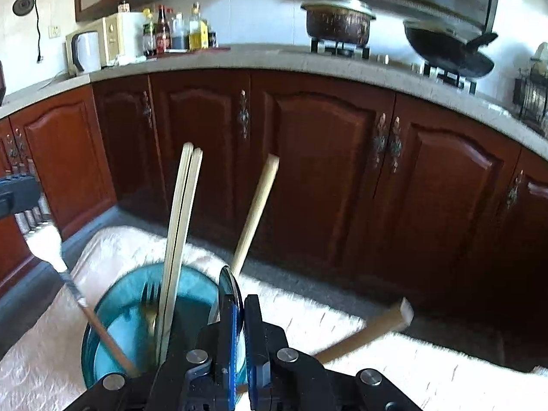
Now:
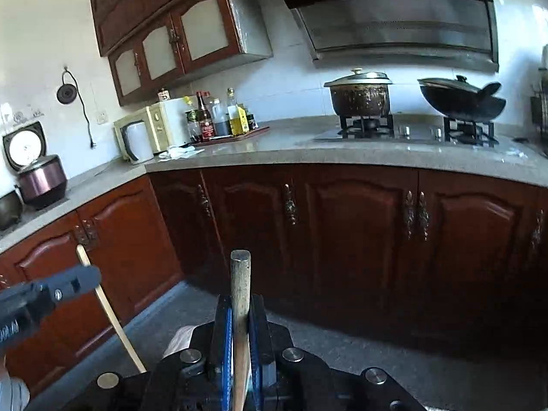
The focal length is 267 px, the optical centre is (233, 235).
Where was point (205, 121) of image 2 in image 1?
[163, 34]
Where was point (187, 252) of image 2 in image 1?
[123, 172]
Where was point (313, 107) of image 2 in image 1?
[281, 36]
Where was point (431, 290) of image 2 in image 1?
[394, 231]
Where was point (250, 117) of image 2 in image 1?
[211, 34]
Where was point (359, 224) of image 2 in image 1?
[320, 144]
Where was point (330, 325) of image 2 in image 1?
[274, 261]
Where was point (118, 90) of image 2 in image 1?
[77, 4]
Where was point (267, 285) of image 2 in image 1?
[207, 210]
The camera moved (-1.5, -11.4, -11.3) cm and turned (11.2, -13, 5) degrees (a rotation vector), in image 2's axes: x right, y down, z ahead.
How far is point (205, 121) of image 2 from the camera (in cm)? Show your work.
In image 1: (163, 34)
Lens distortion: too large to triangulate
Depth ≈ 127.7 cm
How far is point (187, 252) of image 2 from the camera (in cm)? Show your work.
In image 1: (123, 172)
Lens distortion: too large to triangulate
Depth ≈ 143.7 cm
